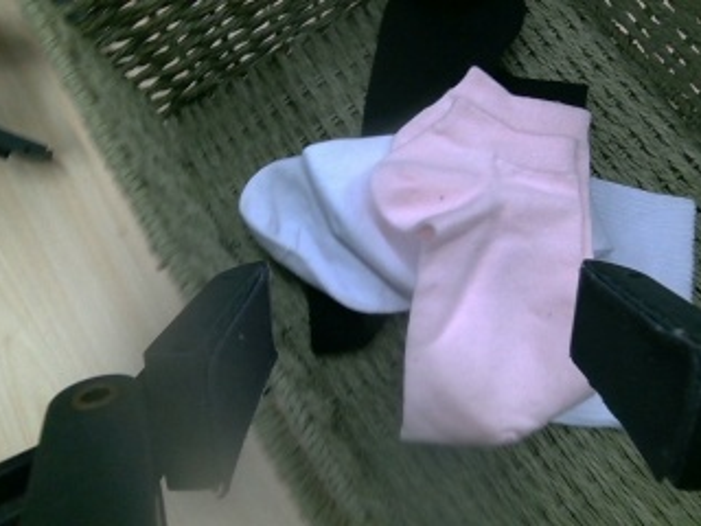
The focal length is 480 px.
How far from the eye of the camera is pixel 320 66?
0.277 meters

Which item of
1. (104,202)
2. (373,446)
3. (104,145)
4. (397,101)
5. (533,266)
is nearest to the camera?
(104,145)

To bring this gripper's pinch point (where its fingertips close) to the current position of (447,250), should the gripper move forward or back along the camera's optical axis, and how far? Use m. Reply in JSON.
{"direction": "forward", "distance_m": 0.103}

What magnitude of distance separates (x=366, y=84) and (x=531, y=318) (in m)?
0.160

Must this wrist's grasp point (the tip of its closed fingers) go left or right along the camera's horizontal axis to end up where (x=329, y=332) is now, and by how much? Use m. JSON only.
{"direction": "left", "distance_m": 0.026}

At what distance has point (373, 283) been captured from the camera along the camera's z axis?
0.227 meters

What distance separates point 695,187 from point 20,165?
0.380 m

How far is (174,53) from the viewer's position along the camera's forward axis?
24.0cm

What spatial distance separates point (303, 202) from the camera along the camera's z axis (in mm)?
236

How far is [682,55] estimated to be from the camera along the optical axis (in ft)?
0.767

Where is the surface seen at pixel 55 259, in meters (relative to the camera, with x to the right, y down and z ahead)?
(-0.164, -0.002, 0.276)

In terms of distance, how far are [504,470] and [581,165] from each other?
5.89 inches

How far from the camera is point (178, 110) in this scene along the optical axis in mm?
277

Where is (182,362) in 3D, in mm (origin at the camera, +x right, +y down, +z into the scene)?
(-23, 14, 68)

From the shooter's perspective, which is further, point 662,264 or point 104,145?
point 662,264

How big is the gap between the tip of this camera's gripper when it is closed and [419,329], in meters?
0.100

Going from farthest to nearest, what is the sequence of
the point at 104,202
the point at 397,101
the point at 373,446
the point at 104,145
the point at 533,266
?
the point at 104,202 > the point at 397,101 > the point at 373,446 > the point at 533,266 > the point at 104,145

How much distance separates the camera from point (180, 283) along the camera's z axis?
0.140 meters

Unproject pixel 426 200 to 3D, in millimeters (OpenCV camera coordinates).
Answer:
(34, -28, 211)

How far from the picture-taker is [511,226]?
0.693 ft

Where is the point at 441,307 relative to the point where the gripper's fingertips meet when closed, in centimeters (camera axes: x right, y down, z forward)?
(2.5, 1.4, 9.8)

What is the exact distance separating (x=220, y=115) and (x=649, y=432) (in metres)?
0.261

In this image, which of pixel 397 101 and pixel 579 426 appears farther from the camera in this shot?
pixel 397 101

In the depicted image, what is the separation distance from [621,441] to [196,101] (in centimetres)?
28.6

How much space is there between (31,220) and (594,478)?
12.97 inches

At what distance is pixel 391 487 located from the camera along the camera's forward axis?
0.228 metres

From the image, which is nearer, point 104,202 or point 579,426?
point 579,426
